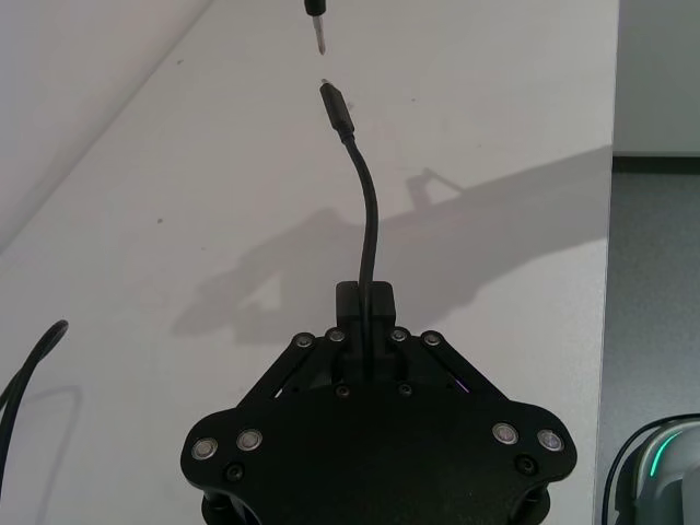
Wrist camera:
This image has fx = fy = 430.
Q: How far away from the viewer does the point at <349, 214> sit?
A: Roughly 0.337 meters.
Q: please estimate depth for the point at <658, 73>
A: 0.839 meters from the camera.
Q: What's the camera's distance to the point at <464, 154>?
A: It's 0.342 meters away.
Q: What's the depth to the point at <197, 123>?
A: Close to 0.469 meters.
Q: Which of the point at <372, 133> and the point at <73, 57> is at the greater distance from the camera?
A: That's the point at <73, 57>.
